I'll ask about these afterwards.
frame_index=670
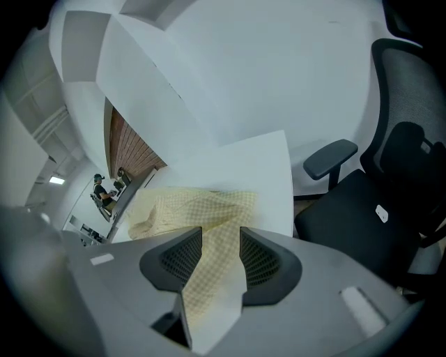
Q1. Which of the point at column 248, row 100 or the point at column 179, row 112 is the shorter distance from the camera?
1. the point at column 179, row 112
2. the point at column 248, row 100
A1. 1.

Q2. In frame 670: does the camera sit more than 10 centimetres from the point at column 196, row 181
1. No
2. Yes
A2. 2.

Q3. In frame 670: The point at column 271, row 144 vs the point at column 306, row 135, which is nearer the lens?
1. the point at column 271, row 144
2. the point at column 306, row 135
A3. 1.

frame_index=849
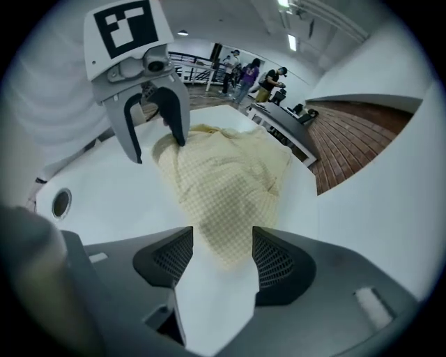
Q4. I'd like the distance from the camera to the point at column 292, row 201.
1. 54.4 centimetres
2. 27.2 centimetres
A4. 2.

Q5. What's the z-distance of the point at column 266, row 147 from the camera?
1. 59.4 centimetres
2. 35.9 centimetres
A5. 2.

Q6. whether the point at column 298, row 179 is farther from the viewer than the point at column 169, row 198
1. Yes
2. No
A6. 1.

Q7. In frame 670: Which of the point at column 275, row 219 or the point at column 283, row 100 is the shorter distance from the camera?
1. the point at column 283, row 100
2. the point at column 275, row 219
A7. 2.

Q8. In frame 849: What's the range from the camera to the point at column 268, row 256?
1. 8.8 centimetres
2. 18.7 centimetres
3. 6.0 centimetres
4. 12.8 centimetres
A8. 3.

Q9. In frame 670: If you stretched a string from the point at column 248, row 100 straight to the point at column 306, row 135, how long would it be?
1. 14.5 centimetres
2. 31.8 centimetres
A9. 2.

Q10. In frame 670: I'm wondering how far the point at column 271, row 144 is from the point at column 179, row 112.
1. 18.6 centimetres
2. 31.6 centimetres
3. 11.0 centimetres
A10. 2.

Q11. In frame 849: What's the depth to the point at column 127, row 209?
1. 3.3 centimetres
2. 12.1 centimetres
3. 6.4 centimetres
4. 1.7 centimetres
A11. 2.

